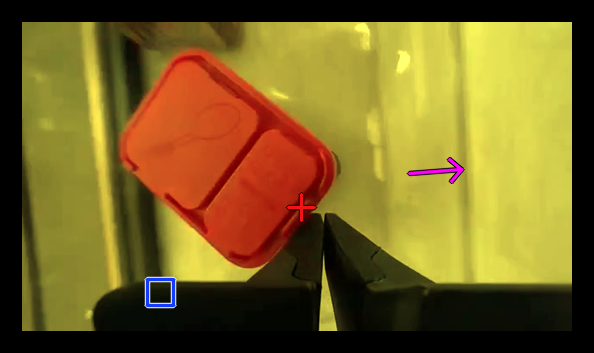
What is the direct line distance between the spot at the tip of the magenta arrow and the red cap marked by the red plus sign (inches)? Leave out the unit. 4.5
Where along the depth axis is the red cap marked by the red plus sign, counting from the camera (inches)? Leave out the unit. 3.4
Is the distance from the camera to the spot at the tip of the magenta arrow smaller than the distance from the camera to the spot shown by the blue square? no
